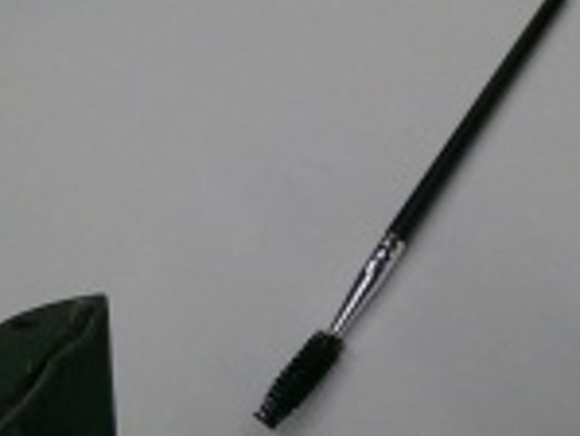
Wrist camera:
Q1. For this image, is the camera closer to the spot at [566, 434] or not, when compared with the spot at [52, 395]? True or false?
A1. false

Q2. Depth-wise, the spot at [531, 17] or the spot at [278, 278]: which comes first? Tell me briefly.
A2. The spot at [278, 278] is closer to the camera.

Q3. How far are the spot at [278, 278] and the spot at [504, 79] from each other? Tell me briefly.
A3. My estimate is 8.8 centimetres.

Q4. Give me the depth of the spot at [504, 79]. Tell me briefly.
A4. The camera is 23.3 centimetres from the spot at [504, 79].

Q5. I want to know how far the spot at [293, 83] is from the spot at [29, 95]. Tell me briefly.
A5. Around 7.8 centimetres, point to point.

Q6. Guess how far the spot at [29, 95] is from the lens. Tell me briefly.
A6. That's 25.6 centimetres.

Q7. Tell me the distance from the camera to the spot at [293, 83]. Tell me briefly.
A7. Looks like 24.6 centimetres.

